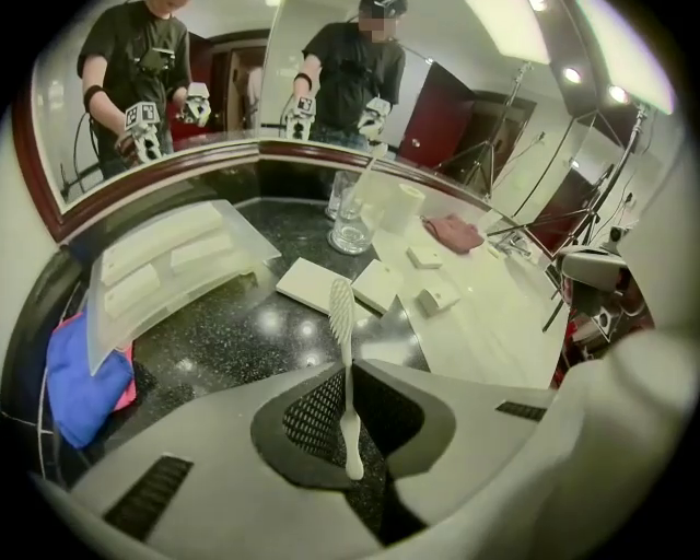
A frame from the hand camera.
How much farther the surface at (445, 179) is than the surface at (330, 347) from the camera: 25 cm.
How much farther the surface at (474, 217) is than the surface at (329, 401) from the camera: 47 cm.
How much farther the surface at (447, 222) is than the surface at (197, 293) from the camera: 31 cm.
